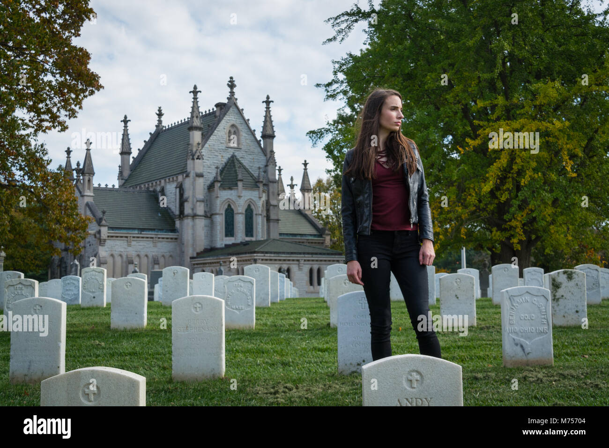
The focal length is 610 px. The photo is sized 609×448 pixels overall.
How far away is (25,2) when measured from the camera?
1399 cm

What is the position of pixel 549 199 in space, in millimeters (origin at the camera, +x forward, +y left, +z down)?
(19531, -7830, -787)

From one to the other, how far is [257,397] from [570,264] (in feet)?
108

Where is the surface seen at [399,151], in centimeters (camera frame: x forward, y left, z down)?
(490, -76, -58)

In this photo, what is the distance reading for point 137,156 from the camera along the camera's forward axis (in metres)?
61.4

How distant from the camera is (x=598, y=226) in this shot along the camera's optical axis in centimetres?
2314

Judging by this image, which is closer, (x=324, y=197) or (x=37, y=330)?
(x=37, y=330)

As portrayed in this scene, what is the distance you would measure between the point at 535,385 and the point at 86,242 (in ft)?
154

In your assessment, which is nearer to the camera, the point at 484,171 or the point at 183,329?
the point at 183,329

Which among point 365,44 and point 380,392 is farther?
point 365,44

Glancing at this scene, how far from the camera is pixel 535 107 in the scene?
809 inches

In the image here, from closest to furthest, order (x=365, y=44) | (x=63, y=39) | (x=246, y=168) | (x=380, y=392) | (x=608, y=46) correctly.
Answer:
1. (x=380, y=392)
2. (x=63, y=39)
3. (x=608, y=46)
4. (x=365, y=44)
5. (x=246, y=168)

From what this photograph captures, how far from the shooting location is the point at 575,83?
2091 cm

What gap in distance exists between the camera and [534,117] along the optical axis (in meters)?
20.0

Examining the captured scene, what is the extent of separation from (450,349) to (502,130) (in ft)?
39.5

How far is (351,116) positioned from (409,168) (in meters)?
26.3

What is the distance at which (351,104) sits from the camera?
87.8 ft

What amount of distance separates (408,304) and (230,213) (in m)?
45.8

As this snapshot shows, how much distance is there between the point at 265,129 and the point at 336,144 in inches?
1144

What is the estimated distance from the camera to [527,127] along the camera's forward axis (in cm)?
1923

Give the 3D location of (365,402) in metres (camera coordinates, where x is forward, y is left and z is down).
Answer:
(4.07, -0.40, 1.19)

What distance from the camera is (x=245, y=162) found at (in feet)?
172

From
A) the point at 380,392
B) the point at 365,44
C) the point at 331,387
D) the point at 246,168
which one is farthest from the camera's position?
the point at 246,168
